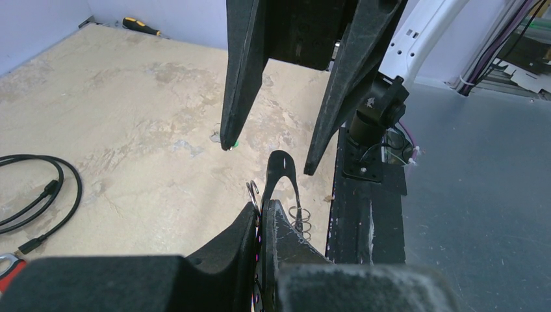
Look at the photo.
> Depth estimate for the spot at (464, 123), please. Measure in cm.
61.8 centimeters
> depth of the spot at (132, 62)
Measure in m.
0.656 meters
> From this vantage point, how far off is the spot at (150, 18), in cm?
77.7 centimeters
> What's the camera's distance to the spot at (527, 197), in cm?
49.6 centimeters
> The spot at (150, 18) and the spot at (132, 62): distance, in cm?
20.6 centimeters
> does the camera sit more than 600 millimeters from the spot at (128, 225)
No
